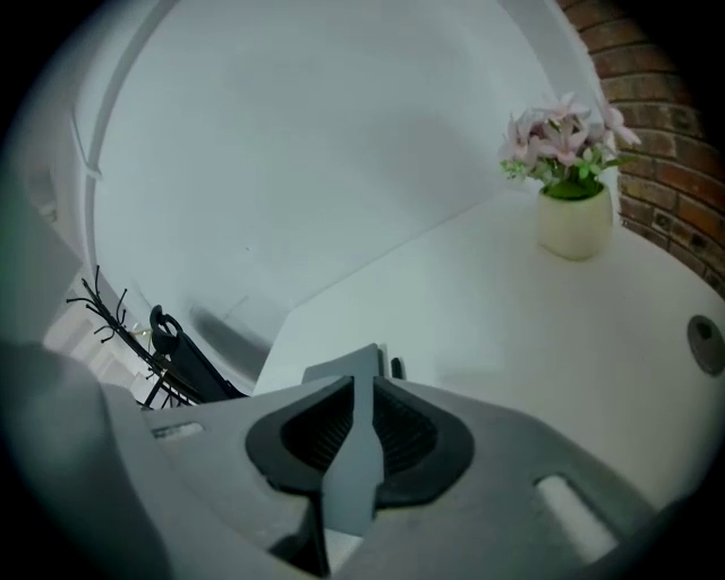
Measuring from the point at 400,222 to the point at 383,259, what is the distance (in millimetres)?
114

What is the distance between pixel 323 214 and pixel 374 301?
10.99 inches

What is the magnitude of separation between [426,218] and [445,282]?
0.812ft

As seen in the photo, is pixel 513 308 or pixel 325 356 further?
pixel 325 356

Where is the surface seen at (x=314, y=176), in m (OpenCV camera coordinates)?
(-0.126, -0.287, 0.385)

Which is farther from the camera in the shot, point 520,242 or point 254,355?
point 254,355

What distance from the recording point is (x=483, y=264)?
0.827 feet

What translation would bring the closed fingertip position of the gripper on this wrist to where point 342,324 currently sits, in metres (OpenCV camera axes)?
(-0.038, 0.026, 0.255)

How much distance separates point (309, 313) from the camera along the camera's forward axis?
502 millimetres

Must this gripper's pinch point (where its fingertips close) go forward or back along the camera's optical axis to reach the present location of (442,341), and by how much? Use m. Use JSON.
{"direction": "forward", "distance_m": 0.099}

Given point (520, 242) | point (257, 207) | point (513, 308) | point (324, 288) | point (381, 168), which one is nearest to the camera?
point (513, 308)

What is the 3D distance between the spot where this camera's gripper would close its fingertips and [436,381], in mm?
125

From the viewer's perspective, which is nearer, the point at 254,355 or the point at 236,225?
the point at 236,225

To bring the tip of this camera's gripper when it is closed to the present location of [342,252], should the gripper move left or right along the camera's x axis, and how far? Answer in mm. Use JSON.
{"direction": "left", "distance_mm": 55}

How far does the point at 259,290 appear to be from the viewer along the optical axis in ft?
1.928

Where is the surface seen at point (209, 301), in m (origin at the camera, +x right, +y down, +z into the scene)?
(-0.718, 0.065, 0.635)

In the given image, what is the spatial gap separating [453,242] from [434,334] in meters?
0.226

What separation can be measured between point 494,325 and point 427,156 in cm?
41.1

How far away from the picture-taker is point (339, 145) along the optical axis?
0.344 metres

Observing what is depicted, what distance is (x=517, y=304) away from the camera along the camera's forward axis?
173mm

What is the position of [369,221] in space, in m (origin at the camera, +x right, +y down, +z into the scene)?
(0.017, -0.182, 0.449)

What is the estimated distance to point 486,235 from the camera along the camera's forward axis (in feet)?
0.971

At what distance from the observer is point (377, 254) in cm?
50.3

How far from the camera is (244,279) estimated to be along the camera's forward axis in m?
0.563

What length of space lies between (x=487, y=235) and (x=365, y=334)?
31.3 centimetres

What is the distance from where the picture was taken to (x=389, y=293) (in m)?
0.346

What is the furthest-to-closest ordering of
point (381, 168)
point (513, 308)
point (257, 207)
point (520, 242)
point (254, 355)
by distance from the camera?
point (254, 355) → point (257, 207) → point (381, 168) → point (520, 242) → point (513, 308)
